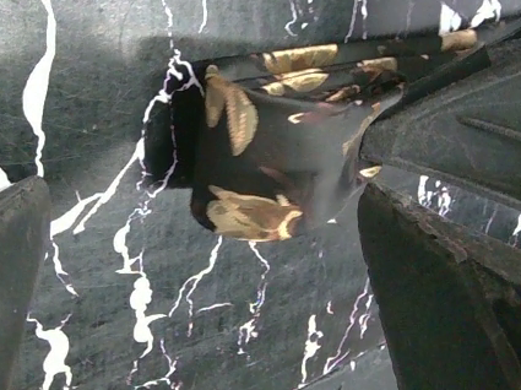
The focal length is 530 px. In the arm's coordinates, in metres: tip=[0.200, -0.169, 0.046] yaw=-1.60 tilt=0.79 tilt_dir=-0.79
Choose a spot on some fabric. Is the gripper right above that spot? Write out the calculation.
Fabric: at (294, 101)
Going straight down, the gripper lands at: (144, 152)
Gap right in the picture ≈ 0.028 m
Gap up in the picture ≈ 0.023 m
Picture right, in the arm's axes = (cos(yaw), sin(yaw)) = (cos(-1.60), sin(-1.60)) = (-0.029, -1.000)
Picture up, in the arm's axes = (-sin(yaw), cos(yaw)) = (1.000, -0.029)
Move = gap right × picture right + gap up × picture up = 0.028 × (-0.029, -1.000) + 0.023 × (1.000, -0.029) = (0.022, -0.029) m
New position = tip + move = (0.200, -0.169) + (0.022, -0.029) = (0.222, -0.198) m
Distance to move = √(0.022² + (-0.029)²) = 0.036 m
Lined up (within 0.02 m)? 0.036 ≥ 0.02, so no
